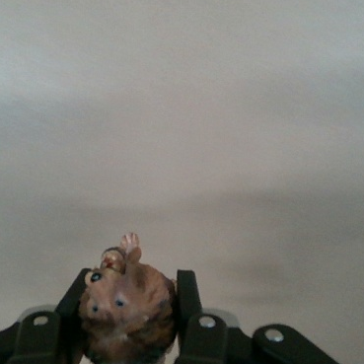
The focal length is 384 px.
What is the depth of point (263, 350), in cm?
10.6
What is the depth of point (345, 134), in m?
0.257
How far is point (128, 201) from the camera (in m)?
0.283
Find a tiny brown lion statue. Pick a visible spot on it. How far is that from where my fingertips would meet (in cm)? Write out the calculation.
Where the fingertips would meet: at (136, 306), depth ≈ 16.4 cm
Tiny brown lion statue: at (128, 311), depth ≈ 11.6 cm
Ahead = object depth - fingertip depth = 11.6 - 16.4 = -4.8 cm
Right of the fingertips ≈ 0.1 cm
Down from the fingertips ≈ -1.7 cm
Total distance = sqrt(ahead^2 + right^2 + down^2) = sqrt((-4.8)^2 + 0.1^2 + (-1.7)^2) = 5.1 cm
